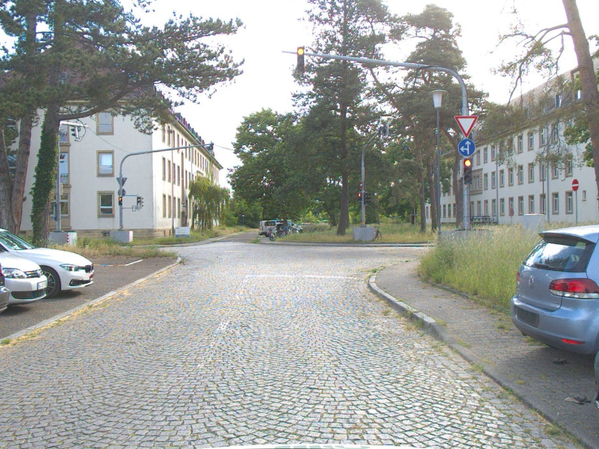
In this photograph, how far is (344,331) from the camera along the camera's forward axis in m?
8.63

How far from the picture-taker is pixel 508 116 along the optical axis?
24.1 m

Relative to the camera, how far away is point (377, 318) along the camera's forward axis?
387 inches

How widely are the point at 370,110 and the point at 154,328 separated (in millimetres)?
38092

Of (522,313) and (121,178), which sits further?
(121,178)

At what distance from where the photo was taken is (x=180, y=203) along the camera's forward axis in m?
68.6

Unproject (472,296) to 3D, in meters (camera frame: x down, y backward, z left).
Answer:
(1.25, -11.11, -3.17)

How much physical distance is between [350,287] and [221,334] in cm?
704

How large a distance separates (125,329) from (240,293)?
4386 millimetres

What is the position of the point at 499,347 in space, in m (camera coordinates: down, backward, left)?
(1.46, -7.55, -2.49)

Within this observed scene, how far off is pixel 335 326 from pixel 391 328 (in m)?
0.82

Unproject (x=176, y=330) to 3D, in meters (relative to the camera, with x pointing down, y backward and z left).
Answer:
(1.46, -8.74, 1.79)

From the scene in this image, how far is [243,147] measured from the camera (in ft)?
214

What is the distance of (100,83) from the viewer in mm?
24313

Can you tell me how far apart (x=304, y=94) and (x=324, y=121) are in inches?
164

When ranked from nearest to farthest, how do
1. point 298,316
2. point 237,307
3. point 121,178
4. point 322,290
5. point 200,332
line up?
point 200,332, point 298,316, point 237,307, point 322,290, point 121,178

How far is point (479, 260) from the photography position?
41.8 ft

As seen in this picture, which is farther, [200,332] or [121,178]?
[121,178]

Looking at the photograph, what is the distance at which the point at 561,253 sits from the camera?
23.9 ft

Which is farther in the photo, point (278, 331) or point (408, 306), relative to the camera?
point (408, 306)

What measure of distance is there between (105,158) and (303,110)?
1833 centimetres

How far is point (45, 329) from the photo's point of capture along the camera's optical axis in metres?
9.61

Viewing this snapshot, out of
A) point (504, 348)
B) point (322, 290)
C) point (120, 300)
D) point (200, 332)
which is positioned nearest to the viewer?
point (504, 348)
